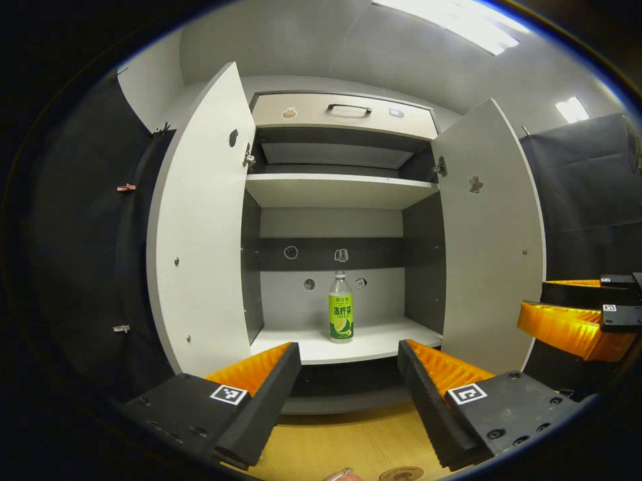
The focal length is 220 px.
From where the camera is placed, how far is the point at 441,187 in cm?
45.8

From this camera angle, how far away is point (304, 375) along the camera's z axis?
599mm

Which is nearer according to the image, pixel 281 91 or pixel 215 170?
pixel 215 170

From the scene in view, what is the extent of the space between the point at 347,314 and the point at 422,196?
0.42m

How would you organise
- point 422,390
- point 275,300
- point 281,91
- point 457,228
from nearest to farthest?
1. point 422,390
2. point 457,228
3. point 281,91
4. point 275,300

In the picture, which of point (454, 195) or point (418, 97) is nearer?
point (454, 195)

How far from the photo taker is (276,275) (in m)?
0.69

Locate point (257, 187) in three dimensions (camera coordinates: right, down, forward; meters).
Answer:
(-0.160, -0.149, 0.504)

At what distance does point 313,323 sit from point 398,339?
0.29 m

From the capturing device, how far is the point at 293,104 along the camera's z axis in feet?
1.55

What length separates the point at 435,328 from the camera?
0.49 metres

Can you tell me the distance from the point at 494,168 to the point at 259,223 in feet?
2.17

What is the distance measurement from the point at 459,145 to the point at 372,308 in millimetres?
627

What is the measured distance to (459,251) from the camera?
398mm

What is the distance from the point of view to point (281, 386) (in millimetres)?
103

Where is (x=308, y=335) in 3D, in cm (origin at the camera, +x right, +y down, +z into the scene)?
(-4.4, 31.6, 57.6)

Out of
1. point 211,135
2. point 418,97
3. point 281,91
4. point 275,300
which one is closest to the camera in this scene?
point 211,135

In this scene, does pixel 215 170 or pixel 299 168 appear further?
pixel 299 168

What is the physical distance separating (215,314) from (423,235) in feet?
1.88

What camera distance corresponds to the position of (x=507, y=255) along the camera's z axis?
0.849 feet

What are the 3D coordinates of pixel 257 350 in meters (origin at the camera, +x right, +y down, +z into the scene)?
(-0.167, 0.305, 0.450)

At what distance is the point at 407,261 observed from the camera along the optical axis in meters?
0.69

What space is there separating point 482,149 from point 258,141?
55.2 centimetres
